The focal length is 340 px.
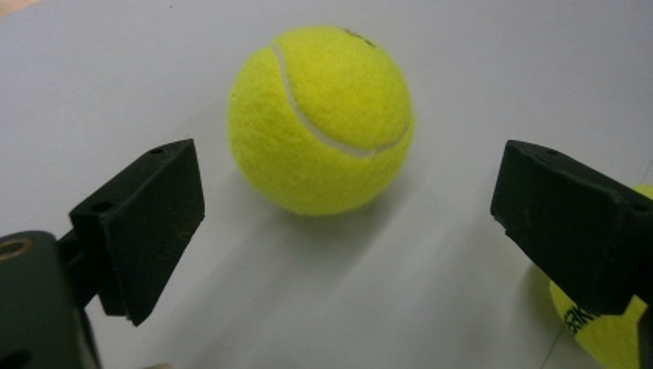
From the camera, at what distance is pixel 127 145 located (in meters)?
0.15

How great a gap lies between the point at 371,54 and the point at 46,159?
147 millimetres

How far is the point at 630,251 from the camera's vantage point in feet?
0.20

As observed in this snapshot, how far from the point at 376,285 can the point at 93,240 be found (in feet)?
0.32

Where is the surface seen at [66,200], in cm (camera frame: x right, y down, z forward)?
(-10.8, 0.7, 13.8)

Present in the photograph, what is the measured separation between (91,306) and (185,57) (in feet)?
0.42

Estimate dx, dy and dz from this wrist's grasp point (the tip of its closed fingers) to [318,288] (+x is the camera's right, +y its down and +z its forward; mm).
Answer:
(-8, 45, 21)

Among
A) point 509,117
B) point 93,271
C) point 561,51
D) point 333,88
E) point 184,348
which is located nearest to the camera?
point 93,271

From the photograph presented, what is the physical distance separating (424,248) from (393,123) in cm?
6.3

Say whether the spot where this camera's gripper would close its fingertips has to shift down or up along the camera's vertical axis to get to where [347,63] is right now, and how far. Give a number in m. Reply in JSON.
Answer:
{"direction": "up", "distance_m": 0.030}

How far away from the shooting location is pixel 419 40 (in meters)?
0.20

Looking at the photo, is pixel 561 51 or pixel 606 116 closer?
pixel 606 116

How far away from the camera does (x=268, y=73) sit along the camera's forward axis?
0.10 meters

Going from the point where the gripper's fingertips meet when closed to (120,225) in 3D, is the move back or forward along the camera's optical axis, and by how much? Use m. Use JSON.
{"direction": "back", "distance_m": 0.045}

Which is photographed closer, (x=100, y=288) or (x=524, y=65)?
(x=100, y=288)

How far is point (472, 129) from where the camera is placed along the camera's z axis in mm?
169

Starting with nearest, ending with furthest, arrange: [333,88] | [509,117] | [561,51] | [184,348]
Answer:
1. [333,88]
2. [184,348]
3. [509,117]
4. [561,51]

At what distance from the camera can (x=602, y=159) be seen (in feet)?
0.55

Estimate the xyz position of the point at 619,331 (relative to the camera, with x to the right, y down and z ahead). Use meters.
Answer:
(0.082, 0.041, 0.093)

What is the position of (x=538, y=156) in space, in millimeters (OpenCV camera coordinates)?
(52, -7, 82)

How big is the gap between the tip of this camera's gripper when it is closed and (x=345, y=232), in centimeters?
4.0

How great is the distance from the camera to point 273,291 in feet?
0.42

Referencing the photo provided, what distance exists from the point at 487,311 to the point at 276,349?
0.269 ft

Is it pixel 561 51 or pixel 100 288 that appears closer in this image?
pixel 100 288

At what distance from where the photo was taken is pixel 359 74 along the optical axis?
0.10 m

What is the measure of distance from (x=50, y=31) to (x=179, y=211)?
0.17 m

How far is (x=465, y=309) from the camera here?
5.08 inches
